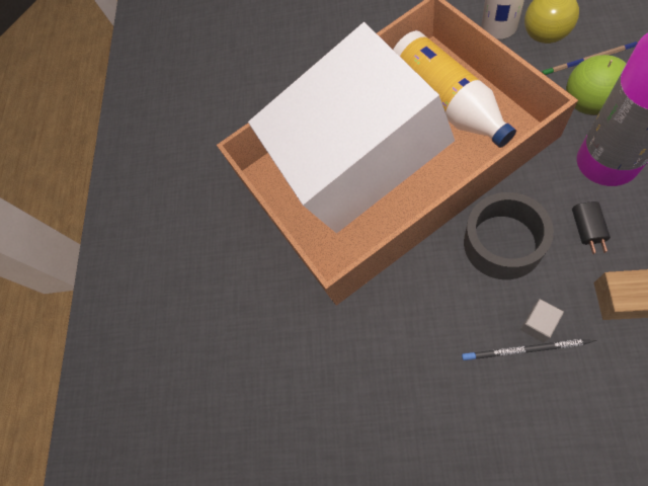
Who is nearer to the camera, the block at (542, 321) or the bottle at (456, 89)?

the block

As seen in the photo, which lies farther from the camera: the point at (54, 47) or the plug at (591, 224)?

the point at (54, 47)

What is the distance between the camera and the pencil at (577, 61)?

around 67.7 cm

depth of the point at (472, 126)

around 62.9 cm

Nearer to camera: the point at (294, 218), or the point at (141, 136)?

the point at (294, 218)

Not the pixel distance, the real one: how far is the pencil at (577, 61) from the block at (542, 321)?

around 39.3 cm

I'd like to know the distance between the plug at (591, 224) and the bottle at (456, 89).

around 23.8 cm

